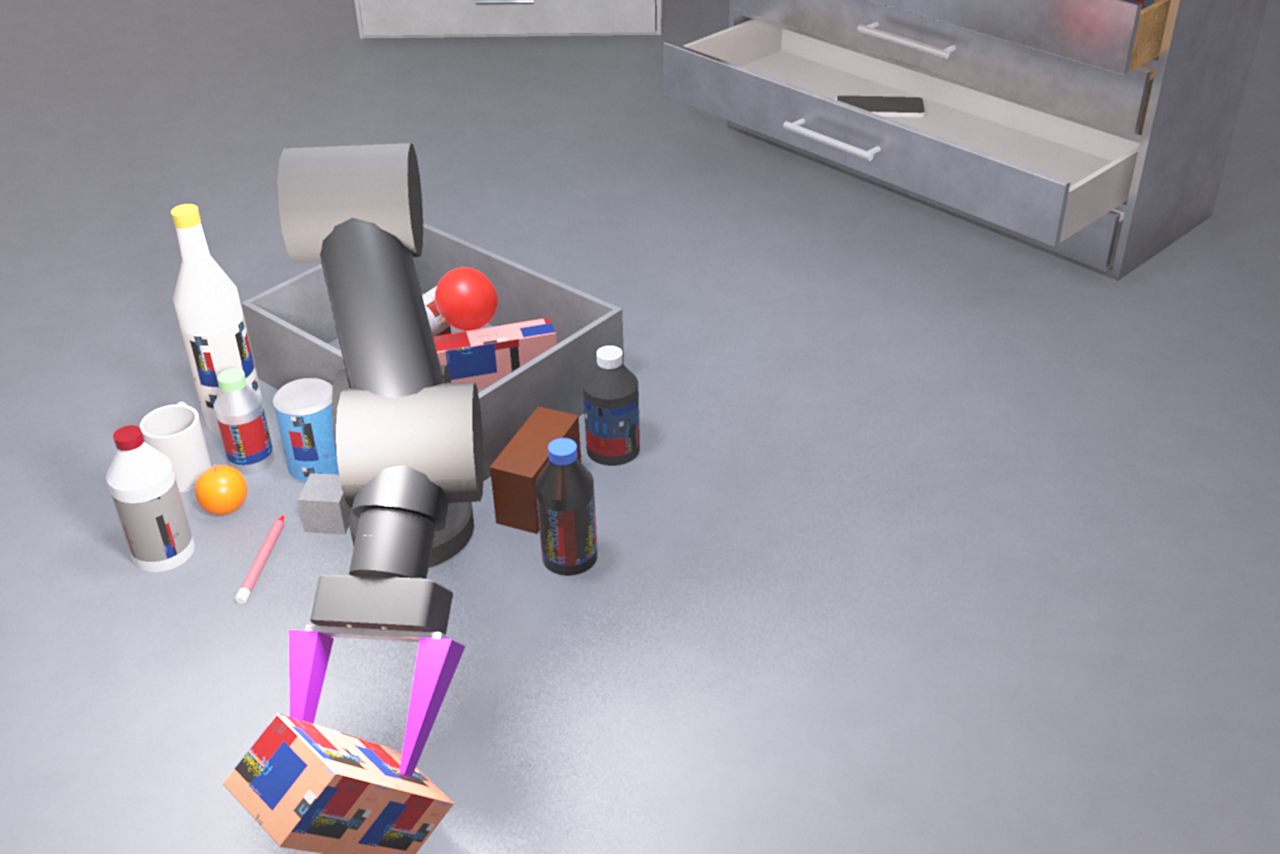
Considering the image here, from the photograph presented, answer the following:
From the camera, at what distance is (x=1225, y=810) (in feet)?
4.03

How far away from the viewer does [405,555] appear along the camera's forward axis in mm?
1145

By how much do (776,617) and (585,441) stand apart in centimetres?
38.5

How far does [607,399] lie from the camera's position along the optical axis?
5.237ft

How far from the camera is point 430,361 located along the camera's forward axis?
1205 mm

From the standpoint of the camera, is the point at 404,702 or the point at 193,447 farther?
the point at 193,447

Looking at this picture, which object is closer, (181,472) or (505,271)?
(181,472)

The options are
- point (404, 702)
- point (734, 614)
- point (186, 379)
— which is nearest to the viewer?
point (404, 702)

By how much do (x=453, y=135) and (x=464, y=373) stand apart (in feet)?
2.84

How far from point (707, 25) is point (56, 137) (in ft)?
4.36

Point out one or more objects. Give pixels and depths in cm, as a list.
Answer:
- box [334,792]: 101.5 cm
- block [528,466]: 152.2 cm

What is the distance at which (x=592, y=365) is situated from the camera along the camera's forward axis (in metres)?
1.72

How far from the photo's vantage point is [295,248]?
123.3 cm

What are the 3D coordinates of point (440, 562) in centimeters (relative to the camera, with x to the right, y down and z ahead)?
(-22.5, 15.3, 151.1)

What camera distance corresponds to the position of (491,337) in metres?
1.73

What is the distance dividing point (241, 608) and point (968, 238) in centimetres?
124.6

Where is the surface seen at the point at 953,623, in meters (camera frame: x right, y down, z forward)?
(0.333, 0.209, 1.426)

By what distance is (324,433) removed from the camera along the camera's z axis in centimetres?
160.2
